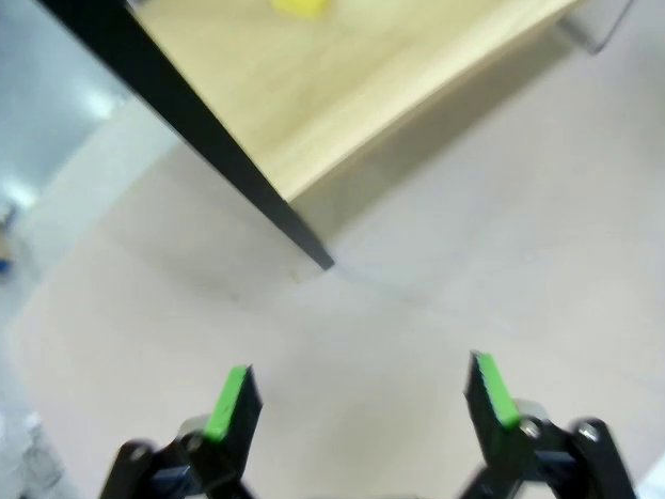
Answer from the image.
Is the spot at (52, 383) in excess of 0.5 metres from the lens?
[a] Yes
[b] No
b

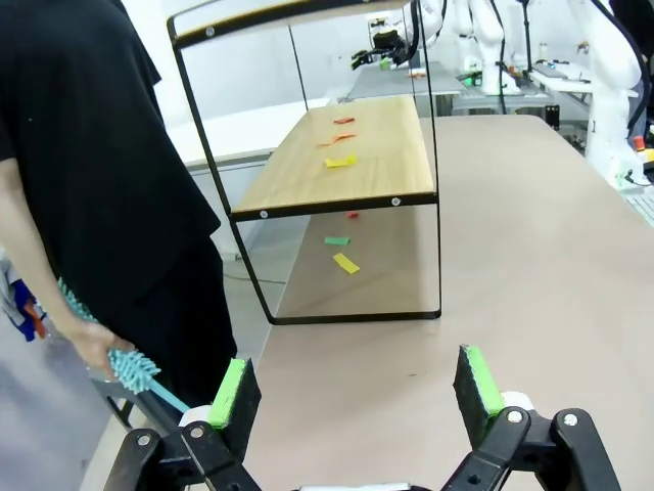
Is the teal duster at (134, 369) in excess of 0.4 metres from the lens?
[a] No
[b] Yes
b

